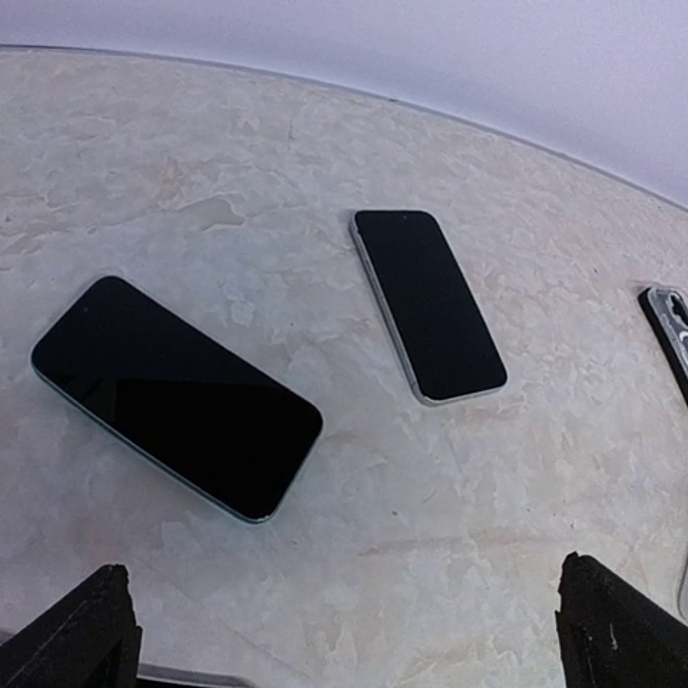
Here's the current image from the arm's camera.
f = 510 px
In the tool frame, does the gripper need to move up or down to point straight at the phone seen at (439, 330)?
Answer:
down
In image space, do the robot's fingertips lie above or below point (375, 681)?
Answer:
above
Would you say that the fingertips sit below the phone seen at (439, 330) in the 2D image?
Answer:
yes
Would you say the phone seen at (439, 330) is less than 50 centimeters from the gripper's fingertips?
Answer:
yes
